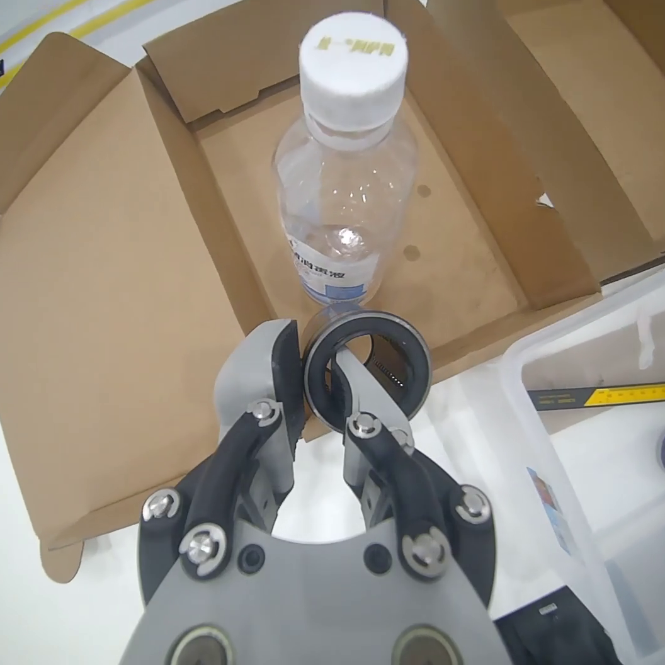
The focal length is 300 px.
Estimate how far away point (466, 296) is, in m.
0.246
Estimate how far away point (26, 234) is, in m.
0.263
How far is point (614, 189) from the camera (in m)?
0.187
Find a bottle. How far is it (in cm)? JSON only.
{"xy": [344, 165], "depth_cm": 10.4}
